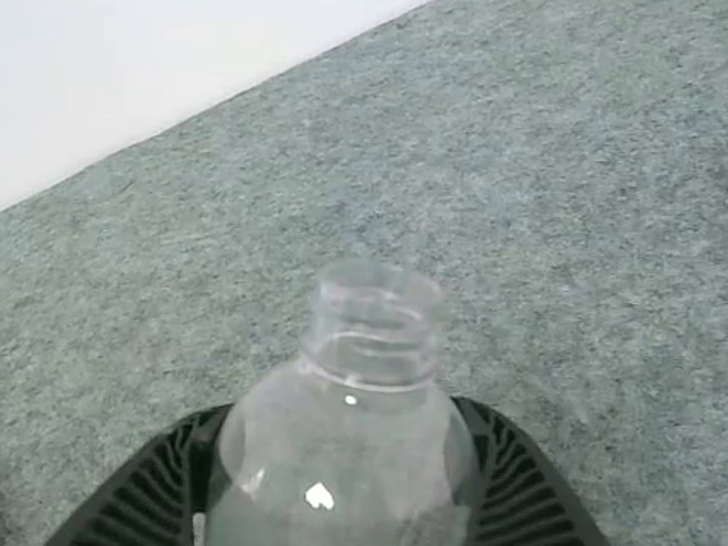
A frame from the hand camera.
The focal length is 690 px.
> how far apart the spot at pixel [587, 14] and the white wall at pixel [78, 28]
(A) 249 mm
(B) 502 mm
A
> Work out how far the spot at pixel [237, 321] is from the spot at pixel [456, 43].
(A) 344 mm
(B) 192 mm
B
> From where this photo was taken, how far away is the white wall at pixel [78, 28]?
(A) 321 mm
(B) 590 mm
A
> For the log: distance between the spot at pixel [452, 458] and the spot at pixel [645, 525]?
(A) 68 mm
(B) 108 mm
B
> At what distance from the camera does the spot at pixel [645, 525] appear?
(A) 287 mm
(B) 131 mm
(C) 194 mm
C
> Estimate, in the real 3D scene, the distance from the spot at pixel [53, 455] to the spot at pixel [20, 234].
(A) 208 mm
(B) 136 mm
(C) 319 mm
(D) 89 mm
B
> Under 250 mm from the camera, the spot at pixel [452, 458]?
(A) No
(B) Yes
B
